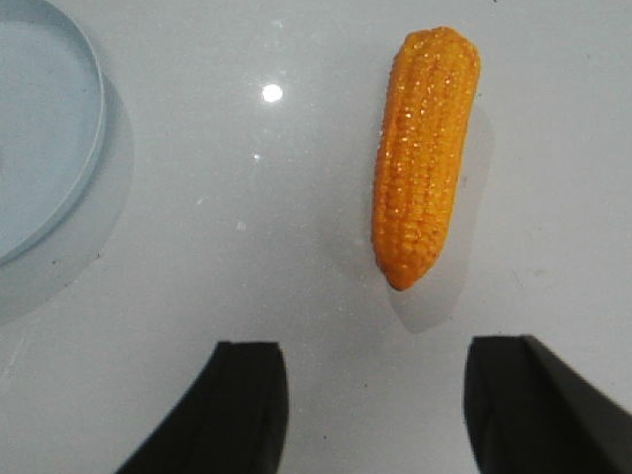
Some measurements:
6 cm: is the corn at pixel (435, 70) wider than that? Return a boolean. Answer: false
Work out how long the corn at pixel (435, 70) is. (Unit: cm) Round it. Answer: 13 cm
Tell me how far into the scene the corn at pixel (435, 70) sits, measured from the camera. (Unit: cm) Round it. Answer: 28 cm
